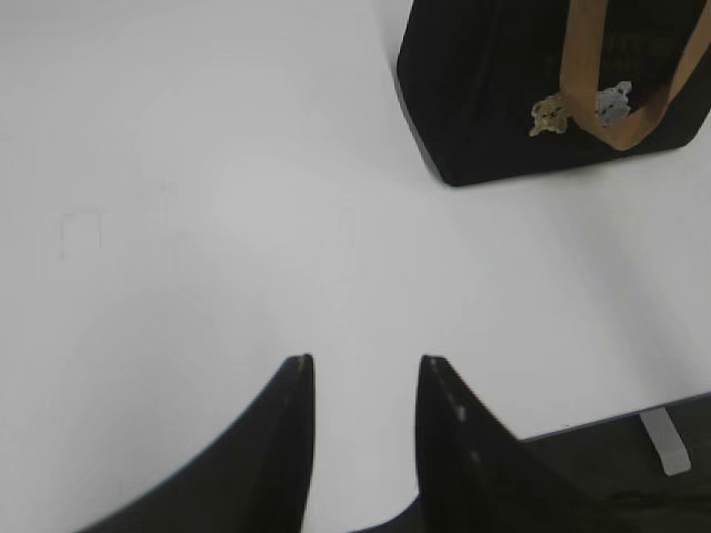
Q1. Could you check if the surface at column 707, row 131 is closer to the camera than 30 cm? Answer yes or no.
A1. No.

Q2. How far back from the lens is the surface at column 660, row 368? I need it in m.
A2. Relative to the camera, the surface at column 660, row 368 sits at a depth of 0.381 m.

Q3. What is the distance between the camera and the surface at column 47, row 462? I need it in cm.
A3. The camera is separated from the surface at column 47, row 462 by 32.1 cm.

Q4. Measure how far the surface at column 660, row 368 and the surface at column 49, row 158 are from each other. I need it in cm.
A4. The surface at column 660, row 368 and the surface at column 49, row 158 are 47.6 cm apart.

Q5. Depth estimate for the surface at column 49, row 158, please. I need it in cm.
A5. The distance from the camera to the surface at column 49, row 158 is 42.9 cm.

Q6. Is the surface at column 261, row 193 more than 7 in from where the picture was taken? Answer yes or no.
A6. Yes.

